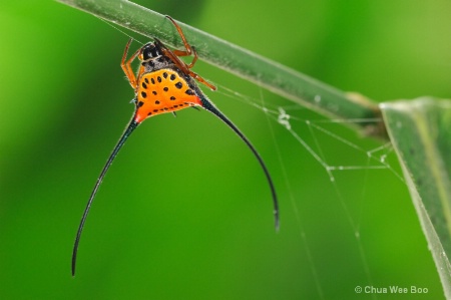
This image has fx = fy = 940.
[INFO] the spider span across: 0.8 inches
[INFO] the spider camera distance: 4.3 inches
[INFO] real length of the spider: 1.2 inches
